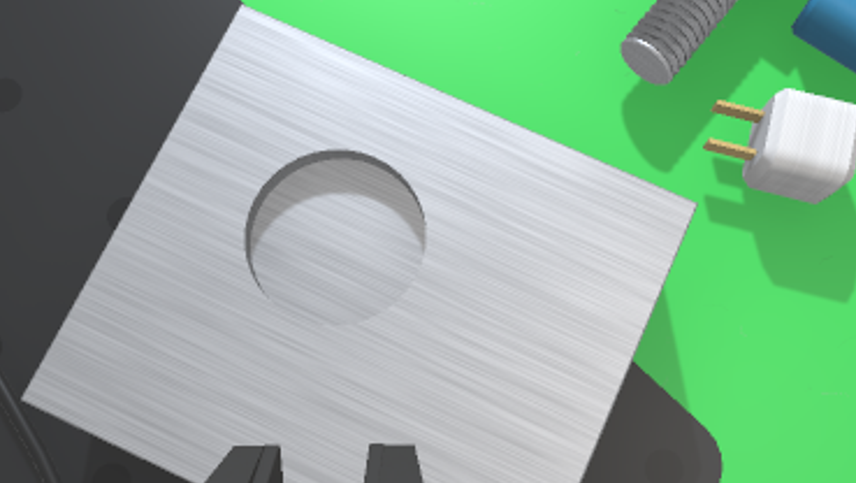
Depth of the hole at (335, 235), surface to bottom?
0.8 cm
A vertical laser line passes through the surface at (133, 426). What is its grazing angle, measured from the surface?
90 deg
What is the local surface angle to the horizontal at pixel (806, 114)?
1 deg
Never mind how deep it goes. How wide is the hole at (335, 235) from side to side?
4.6 cm
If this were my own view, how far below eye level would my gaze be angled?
76 deg
